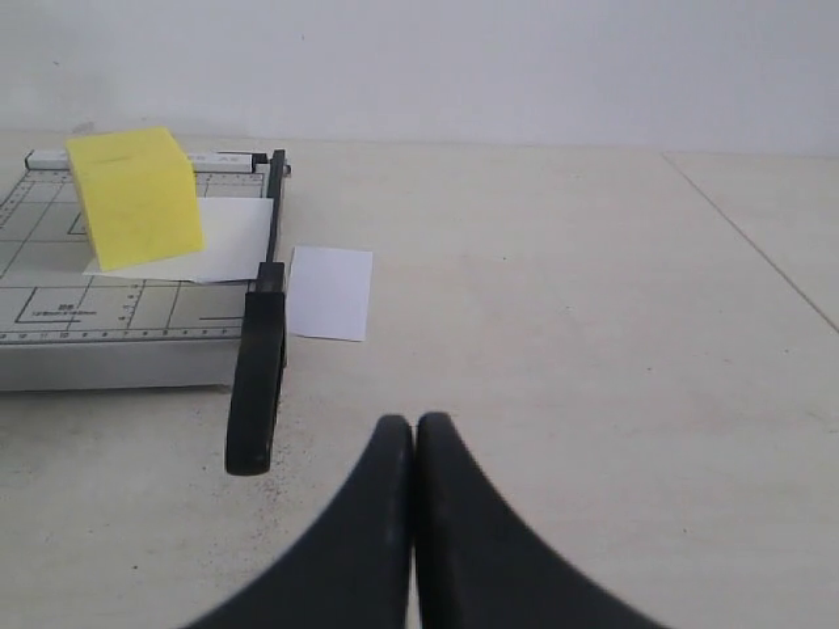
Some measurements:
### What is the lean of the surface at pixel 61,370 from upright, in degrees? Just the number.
1

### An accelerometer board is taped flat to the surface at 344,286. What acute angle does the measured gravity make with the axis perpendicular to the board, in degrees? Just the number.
1

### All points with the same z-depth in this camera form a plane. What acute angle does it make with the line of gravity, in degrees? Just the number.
38

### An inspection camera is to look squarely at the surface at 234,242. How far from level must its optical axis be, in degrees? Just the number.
90

